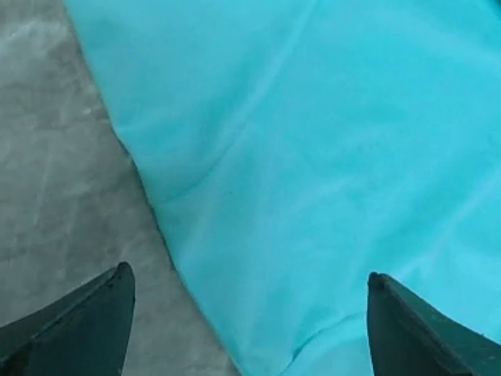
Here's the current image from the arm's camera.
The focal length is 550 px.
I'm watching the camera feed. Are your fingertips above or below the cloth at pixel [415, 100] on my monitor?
below
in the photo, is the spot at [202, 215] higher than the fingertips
yes
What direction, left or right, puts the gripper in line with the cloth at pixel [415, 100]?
right
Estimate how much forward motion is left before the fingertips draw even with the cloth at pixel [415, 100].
20.7 cm
